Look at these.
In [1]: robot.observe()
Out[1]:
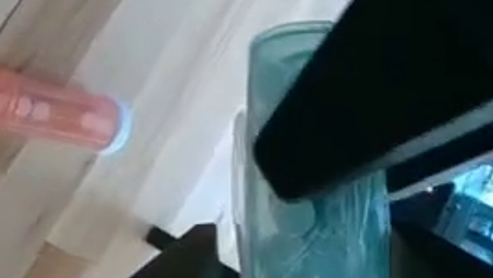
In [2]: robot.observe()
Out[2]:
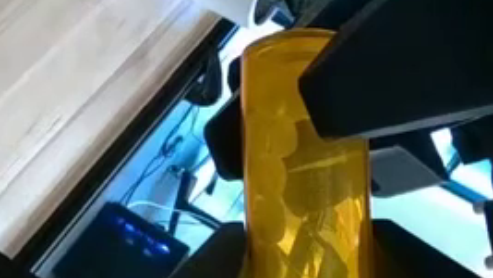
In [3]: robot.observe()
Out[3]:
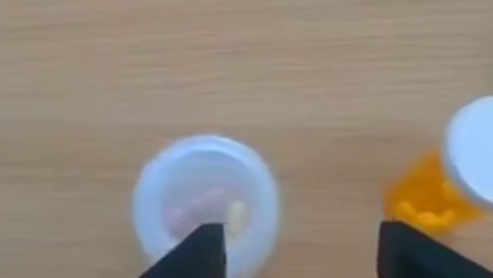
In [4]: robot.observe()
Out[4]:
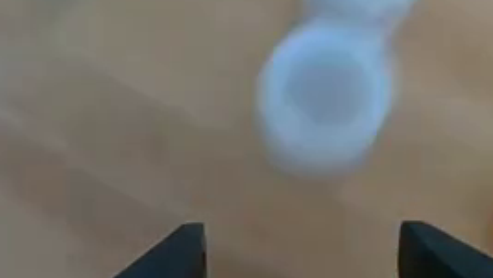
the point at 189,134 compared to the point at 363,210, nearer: point at 363,210
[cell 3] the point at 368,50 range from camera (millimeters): 205
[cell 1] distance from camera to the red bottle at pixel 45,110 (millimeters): 257
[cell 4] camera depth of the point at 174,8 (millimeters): 211
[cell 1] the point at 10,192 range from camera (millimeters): 261
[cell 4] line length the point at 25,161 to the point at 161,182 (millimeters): 83
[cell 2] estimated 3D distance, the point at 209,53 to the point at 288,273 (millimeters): 611
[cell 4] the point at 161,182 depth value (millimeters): 349
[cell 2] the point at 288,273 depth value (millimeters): 95
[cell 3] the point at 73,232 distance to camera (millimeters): 183
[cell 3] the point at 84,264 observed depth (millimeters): 181
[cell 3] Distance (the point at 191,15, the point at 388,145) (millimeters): 80
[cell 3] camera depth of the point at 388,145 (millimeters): 195
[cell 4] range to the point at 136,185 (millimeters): 349
